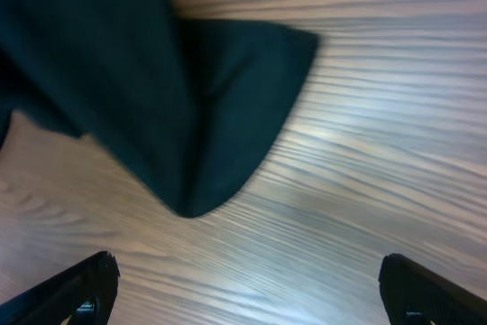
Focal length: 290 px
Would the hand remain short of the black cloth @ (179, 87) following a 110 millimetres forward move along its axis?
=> Yes
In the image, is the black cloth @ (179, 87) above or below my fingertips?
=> In the image, the black cloth @ (179, 87) is above the fingertips.
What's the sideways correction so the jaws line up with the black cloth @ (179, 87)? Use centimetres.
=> About 6.2 centimetres left.
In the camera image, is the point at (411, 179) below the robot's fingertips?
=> No.
